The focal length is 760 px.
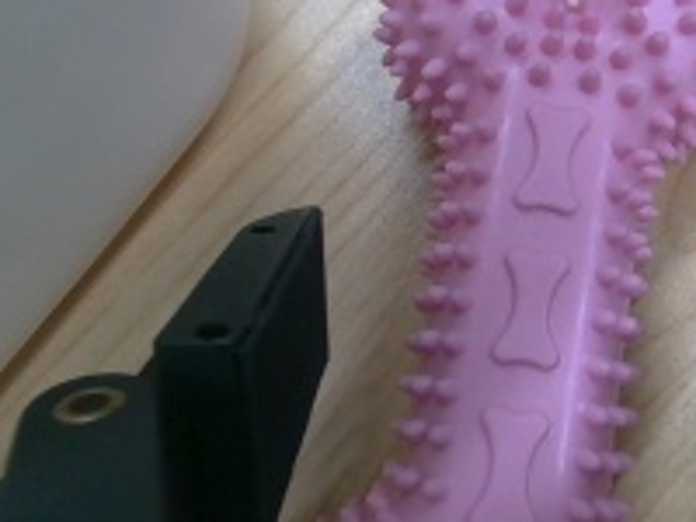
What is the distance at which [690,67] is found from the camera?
0.089 metres

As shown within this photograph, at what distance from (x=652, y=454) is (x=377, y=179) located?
6.4 centimetres

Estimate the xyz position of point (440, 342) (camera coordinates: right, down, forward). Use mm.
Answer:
(10, 9, 83)

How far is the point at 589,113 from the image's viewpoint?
96 mm

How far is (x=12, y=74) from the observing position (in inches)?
3.44

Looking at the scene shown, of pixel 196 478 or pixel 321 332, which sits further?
pixel 321 332

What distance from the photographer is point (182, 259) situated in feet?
0.445

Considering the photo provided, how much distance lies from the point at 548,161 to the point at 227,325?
0.141 feet

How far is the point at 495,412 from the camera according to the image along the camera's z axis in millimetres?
80

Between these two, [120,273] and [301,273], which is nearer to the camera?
[301,273]

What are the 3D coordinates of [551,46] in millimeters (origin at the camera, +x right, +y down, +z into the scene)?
(24, -25, 85)

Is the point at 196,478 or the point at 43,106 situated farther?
the point at 43,106

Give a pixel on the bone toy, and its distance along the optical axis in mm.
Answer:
[527, 328], 81 mm

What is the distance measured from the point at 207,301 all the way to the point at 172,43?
0.149 ft

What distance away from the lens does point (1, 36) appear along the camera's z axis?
3.25 inches

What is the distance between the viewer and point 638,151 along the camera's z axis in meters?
0.088

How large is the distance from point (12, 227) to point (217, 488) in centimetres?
5.2

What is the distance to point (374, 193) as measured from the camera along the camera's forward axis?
0.433 ft
